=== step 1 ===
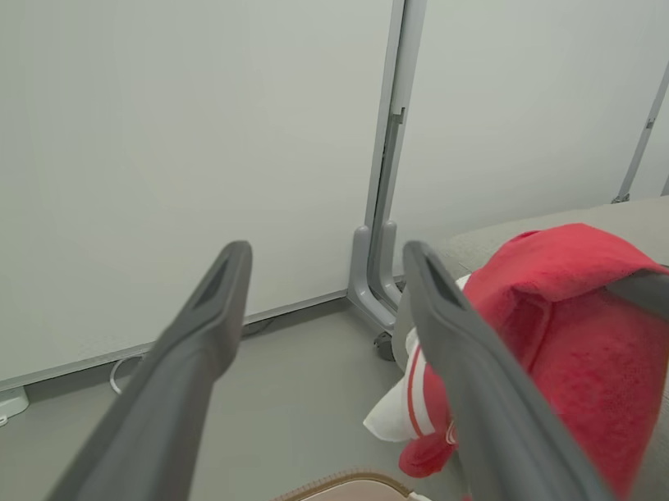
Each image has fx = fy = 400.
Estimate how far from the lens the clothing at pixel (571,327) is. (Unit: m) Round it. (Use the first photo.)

0.20 metres

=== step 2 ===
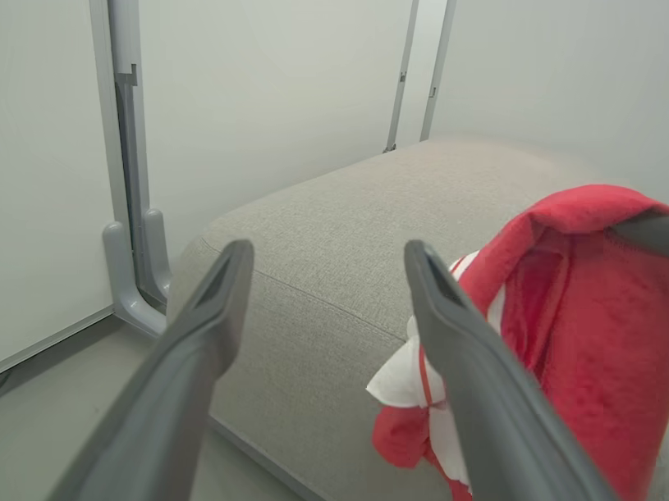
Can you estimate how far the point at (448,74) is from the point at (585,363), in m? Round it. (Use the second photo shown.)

1.32 metres

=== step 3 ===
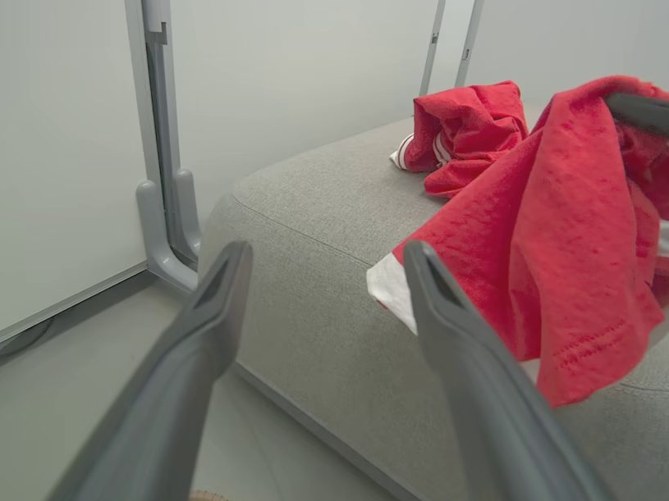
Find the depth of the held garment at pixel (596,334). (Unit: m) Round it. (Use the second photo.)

0.20 metres

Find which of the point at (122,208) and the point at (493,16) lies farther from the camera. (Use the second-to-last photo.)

the point at (493,16)

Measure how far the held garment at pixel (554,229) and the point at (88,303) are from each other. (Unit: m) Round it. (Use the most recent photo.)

0.86 metres

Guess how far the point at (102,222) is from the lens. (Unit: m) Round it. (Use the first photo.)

0.63 metres

